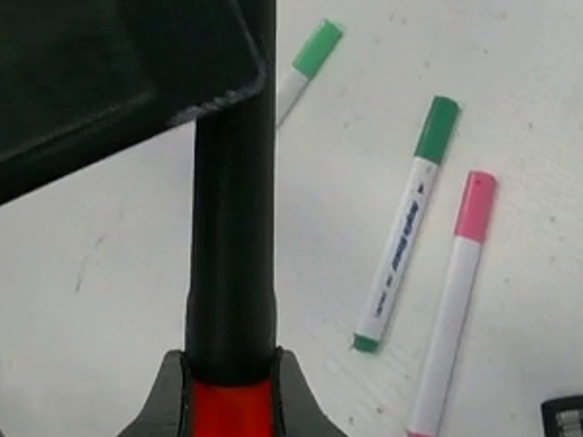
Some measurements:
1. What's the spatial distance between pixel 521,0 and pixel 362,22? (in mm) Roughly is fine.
84 millimeters
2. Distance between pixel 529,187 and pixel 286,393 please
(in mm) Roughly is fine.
240 millimeters
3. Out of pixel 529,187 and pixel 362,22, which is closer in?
pixel 529,187
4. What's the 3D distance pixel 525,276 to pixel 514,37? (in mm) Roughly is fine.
111 millimeters
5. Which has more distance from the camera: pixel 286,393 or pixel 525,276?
pixel 525,276
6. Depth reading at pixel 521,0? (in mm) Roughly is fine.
359 millimeters
